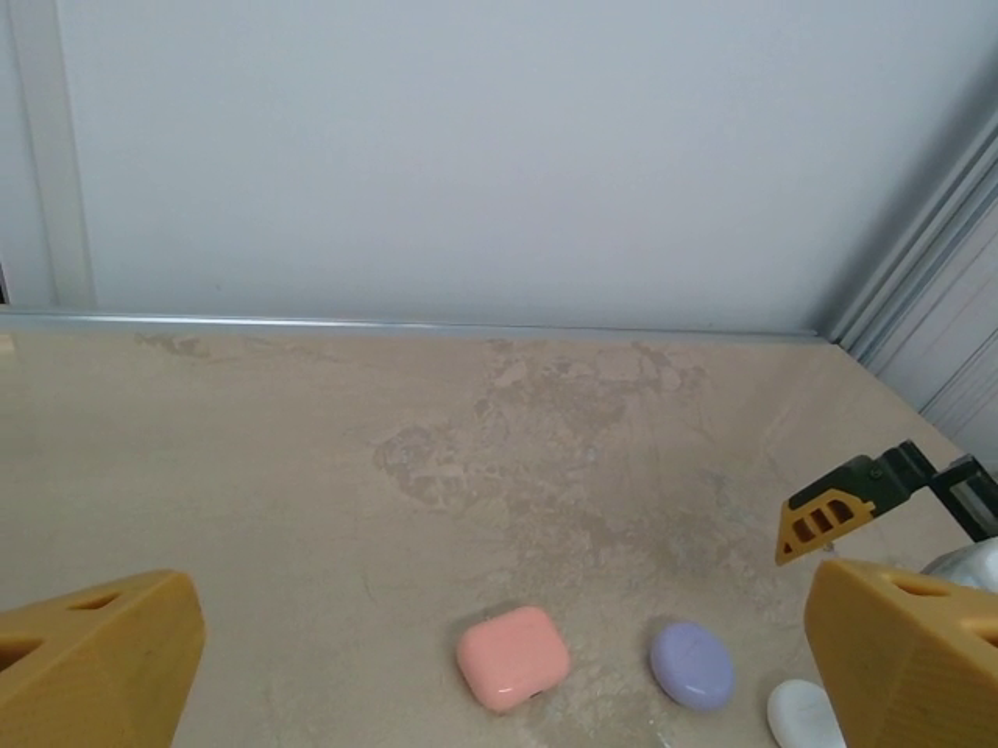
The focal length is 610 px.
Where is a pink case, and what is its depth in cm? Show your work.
Pixel: (515, 653)
Endpoints: (466, 680), (559, 633)
Span in pixels = √((559 − 466)² + (680 − 633)²) = 104 px
Actual span ≈ 5.9 cm
Distance from the camera = focal length × actual span / span in pixels = 610 × 5.9 / 104 = 34.6 cm
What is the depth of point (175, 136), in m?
0.482
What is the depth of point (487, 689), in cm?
30.7
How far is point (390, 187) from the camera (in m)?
0.568
